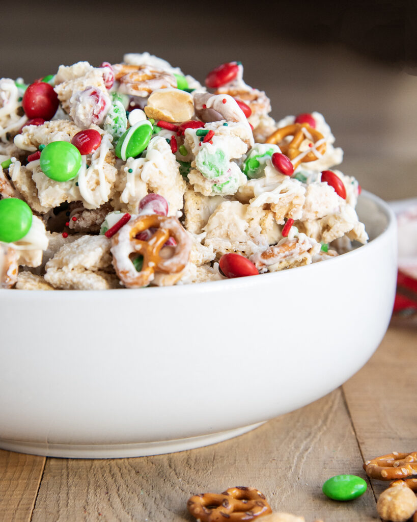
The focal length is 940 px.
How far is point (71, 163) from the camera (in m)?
0.308
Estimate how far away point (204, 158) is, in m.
0.314
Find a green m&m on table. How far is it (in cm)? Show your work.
Position in the image: (344, 487)
Edges: (323, 489), (366, 485)
Size in pixels = √((366 − 323)² + (489 − 485)²) = 43 px
Physical size ≈ 1.4 cm
Distance from the camera = focal length × physical size ÷ size in pixels = 940 × 1.4 ÷ 43 = 30.6 cm
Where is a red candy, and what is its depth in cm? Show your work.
Position in the image: (237, 266)
Edges: (219, 261), (258, 272)
Size in pixels = √((258 − 219)² + (272 − 261)²) = 41 px
Physical size ≈ 1.3 cm
Distance from the camera = focal length × physical size ÷ size in pixels = 940 × 1.3 ÷ 41 = 29.8 cm
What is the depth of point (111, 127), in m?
0.329
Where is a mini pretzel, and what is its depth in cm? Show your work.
Position in the image: (149, 249)
Edges: (114, 266), (186, 232)
Size in pixels = √((186 − 114)² + (266 − 232)²) = 80 px
Physical size ≈ 2.4 cm
Distance from the camera = focal length × physical size ÷ size in pixels = 940 × 2.4 ÷ 80 = 28.2 cm
